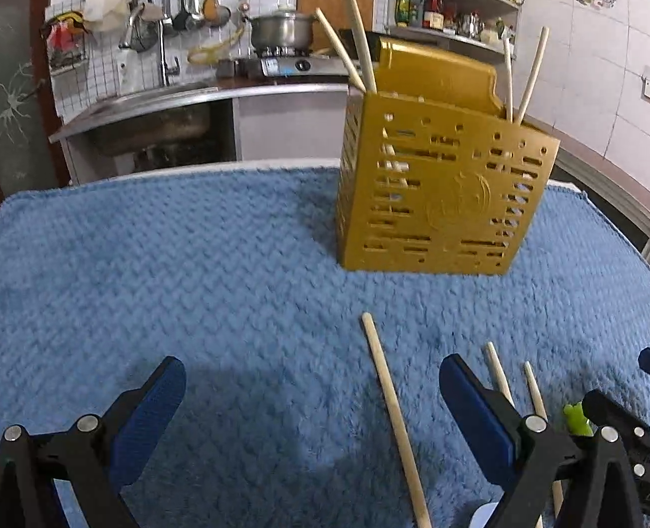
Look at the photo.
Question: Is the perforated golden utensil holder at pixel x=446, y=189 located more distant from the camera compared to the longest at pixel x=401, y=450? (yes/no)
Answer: yes

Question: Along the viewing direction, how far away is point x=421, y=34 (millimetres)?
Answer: 1396 mm

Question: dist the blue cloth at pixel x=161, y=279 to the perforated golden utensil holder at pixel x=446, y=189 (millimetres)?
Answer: 210 mm

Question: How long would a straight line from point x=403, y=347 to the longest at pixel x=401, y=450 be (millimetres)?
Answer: 66 mm

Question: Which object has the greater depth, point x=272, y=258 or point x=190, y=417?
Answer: point x=272, y=258

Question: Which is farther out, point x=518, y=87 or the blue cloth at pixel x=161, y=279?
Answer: point x=518, y=87

